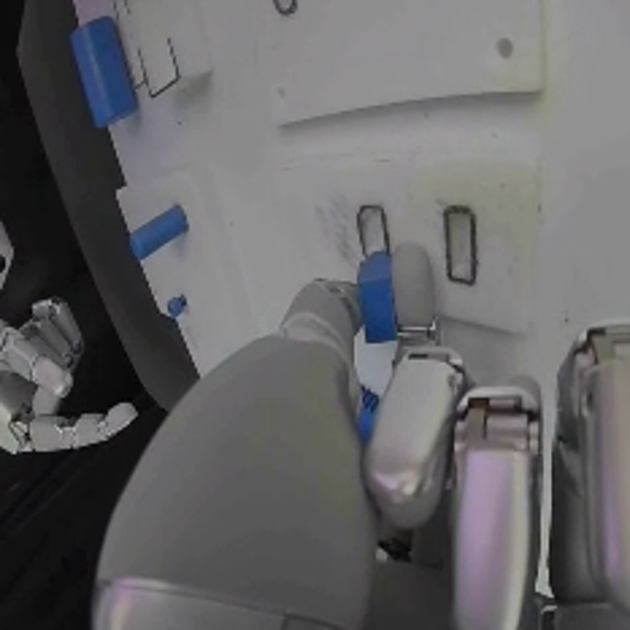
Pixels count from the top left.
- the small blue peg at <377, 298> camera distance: 124 millimeters
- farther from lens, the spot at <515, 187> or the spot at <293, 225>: the spot at <293, 225>
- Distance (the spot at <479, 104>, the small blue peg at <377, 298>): 62 millimeters
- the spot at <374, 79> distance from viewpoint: 114 millimeters
